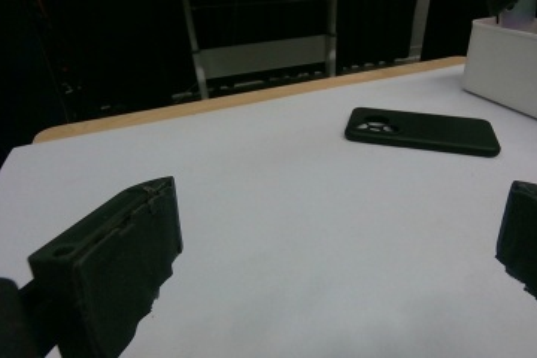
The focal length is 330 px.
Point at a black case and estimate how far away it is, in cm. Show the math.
Location: (421, 130)
Edge pixels: (349, 122), (496, 139)
Size in pixels = √((496 - 349)² + (139 - 122)²) = 148 px
Physical size ≈ 16.0 cm
Distance = focal length · physical size / size in pixels = 330 · 16.0 / 148 = 35.7 cm
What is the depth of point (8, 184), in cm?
30.7
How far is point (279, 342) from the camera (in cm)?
18.1
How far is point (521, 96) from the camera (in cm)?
40.8
